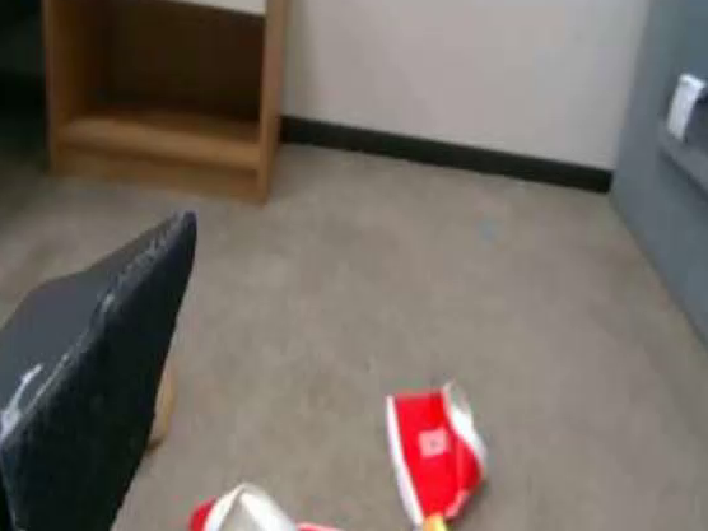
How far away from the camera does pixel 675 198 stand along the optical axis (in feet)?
3.800

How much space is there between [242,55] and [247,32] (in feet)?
0.122

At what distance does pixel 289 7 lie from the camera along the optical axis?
1.355 m

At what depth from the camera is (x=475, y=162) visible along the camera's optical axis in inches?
58.63

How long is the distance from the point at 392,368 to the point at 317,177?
528 millimetres

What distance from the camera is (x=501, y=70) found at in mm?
1415

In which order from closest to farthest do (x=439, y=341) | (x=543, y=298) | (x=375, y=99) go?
(x=439, y=341) → (x=543, y=298) → (x=375, y=99)

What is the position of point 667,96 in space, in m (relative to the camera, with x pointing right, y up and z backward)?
(0.644, 0.260, -1.236)

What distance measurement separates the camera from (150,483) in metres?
0.648

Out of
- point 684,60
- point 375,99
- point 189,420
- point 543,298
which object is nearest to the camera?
point 189,420

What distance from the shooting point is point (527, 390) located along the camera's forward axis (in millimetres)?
866

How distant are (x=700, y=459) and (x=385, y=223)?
23.96 inches

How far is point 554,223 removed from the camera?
4.361 ft

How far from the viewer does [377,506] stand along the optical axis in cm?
67.0

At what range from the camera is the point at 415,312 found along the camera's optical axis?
0.972 meters

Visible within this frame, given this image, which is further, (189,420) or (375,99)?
(375,99)

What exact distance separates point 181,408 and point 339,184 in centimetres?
64.0

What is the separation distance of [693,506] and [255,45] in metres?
0.995

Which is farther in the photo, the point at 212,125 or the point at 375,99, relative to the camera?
the point at 375,99

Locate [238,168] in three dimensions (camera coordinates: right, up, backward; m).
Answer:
(-0.213, 0.136, -1.170)

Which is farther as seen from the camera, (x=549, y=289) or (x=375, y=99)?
(x=375, y=99)

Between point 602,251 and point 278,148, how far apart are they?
0.715 meters

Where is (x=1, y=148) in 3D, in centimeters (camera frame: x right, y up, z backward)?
(-65.4, 16.5, -117.7)
